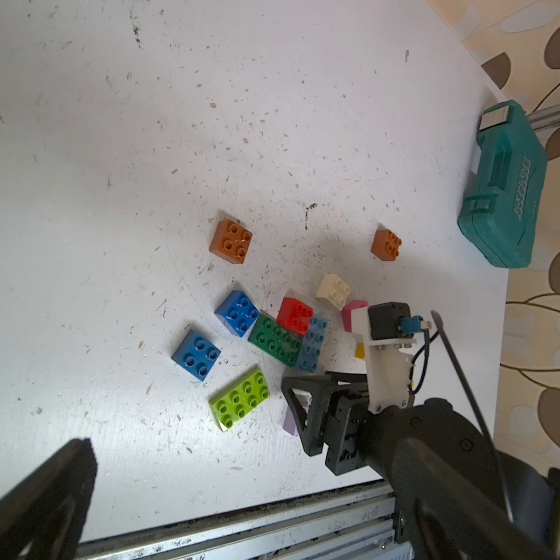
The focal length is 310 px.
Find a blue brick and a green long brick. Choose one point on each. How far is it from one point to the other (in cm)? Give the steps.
Blue brick: at (195, 354), depth ≈ 28.4 cm
Green long brick: at (244, 395), depth ≈ 32.3 cm
Offset in the image plane ≈ 6.6 cm
Depth offset = 32.3 - 28.4 = 3.9 cm
Distance = √(offset in the image plane² + depth offset²) = √(6.6² + 3.9²) = 7.7 cm
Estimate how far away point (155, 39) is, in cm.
27.9
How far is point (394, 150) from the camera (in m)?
0.459
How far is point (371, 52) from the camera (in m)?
0.430
